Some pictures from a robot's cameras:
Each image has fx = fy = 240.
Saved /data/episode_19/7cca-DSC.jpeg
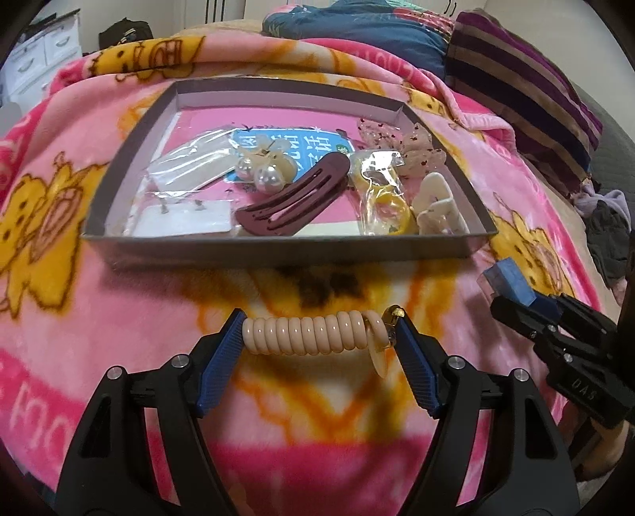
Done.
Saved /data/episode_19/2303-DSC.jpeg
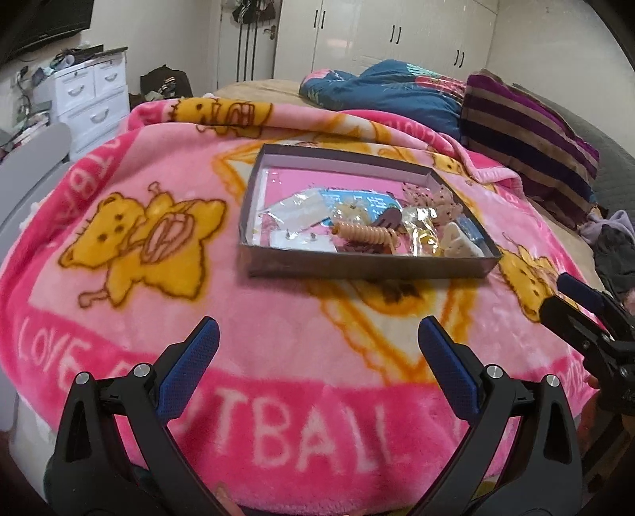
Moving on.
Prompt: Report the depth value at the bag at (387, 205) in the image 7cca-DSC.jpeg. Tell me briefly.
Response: Maybe 18 cm.

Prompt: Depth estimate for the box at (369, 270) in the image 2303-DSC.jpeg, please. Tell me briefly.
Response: 22 cm or so.

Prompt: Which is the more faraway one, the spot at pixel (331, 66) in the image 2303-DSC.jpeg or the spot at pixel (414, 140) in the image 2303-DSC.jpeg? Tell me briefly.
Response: The spot at pixel (331, 66) in the image 2303-DSC.jpeg.

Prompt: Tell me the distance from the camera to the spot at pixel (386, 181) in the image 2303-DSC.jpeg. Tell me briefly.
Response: Somewhere near 39 cm.

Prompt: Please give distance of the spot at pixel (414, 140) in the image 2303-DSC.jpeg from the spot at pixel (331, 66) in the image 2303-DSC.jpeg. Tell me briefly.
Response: That's roughly 223 cm.

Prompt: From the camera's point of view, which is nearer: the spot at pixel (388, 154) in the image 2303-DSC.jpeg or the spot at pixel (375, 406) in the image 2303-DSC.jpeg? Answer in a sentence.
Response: The spot at pixel (375, 406) in the image 2303-DSC.jpeg is the nearer one.

